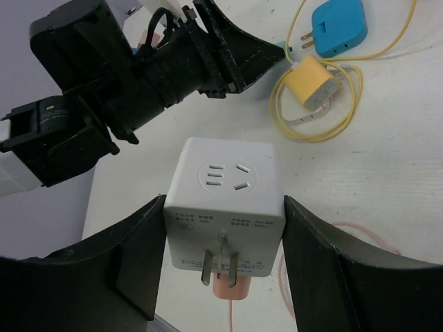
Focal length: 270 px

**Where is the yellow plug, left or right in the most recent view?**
right

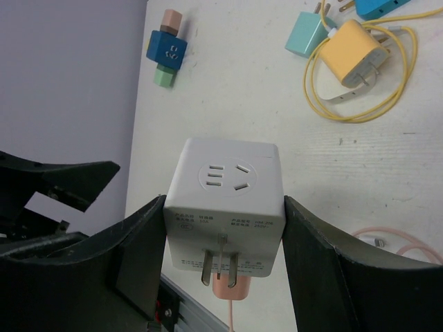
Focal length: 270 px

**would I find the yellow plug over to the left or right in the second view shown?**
right

